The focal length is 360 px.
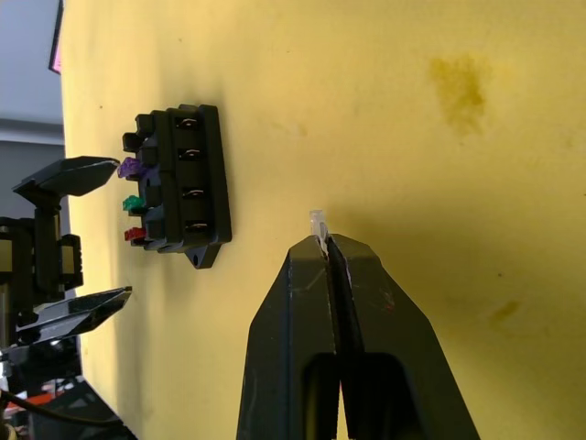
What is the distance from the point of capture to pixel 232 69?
0.159m

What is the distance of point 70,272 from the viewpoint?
0.763ft

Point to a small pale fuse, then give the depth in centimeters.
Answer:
(318, 220), 10.9 centimeters

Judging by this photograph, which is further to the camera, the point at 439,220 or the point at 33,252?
the point at 33,252

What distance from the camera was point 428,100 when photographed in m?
0.090

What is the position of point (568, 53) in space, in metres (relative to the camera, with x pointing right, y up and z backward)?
(0.053, 0.031, -0.068)

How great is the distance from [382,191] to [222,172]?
9.1 centimetres

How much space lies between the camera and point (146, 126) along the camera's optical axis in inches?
6.41

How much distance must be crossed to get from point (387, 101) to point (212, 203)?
9.7 centimetres

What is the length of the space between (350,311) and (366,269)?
14 millimetres

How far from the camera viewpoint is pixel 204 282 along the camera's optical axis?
0.191 metres

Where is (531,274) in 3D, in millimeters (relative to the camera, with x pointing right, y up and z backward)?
(51, -12, -76)

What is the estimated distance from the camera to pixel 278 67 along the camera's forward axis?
13.2cm

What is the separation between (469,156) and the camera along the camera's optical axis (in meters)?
0.083

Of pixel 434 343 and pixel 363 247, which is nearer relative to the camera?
pixel 434 343

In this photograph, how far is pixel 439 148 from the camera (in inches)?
3.49

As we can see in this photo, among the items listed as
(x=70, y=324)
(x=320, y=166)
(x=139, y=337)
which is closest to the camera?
(x=320, y=166)

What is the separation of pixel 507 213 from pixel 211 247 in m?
0.130
